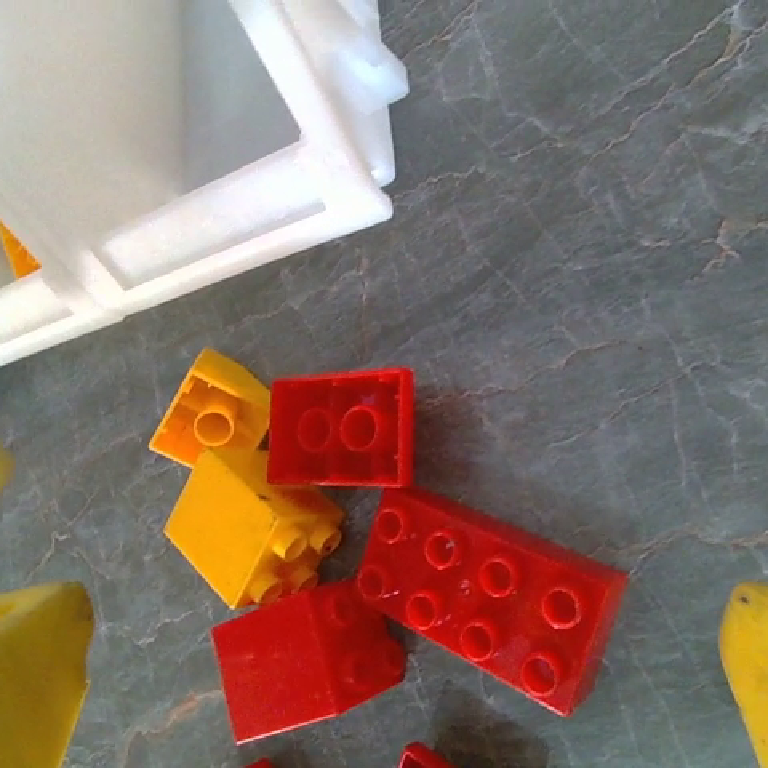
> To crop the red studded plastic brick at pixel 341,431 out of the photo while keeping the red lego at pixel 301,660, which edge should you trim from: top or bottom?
top
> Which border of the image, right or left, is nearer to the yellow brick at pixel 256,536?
left
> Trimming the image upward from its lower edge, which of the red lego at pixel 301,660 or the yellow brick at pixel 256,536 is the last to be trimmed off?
the yellow brick
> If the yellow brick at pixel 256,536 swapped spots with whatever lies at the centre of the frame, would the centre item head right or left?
left
